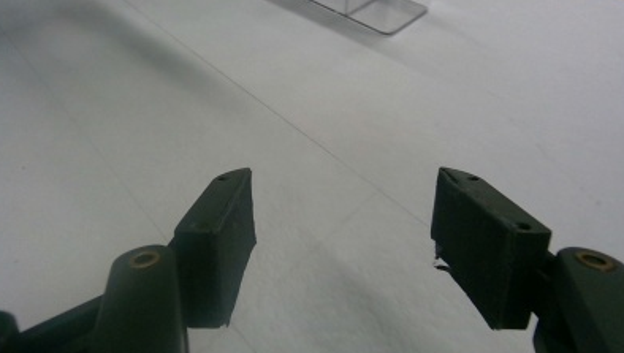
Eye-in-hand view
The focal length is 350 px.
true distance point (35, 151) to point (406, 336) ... 0.22 meters
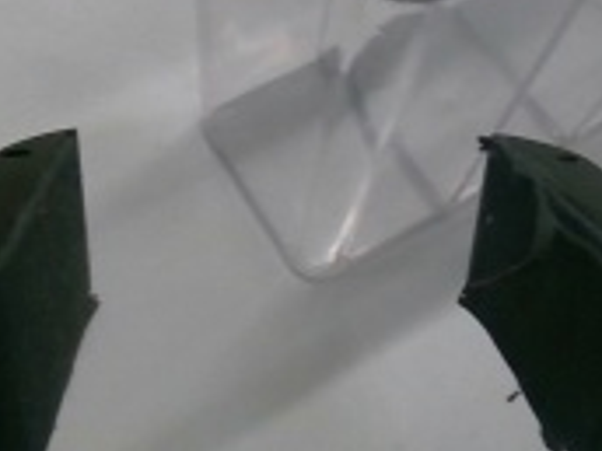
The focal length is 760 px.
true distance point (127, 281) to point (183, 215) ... 0.02 meters
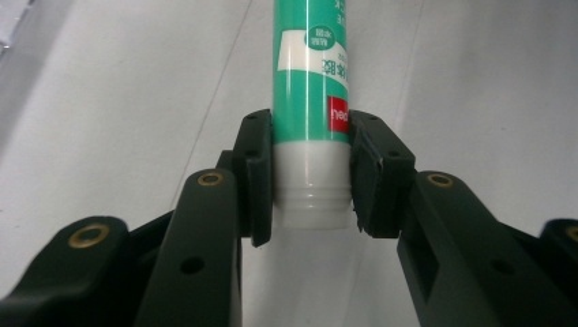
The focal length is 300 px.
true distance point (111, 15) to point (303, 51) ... 0.14 meters
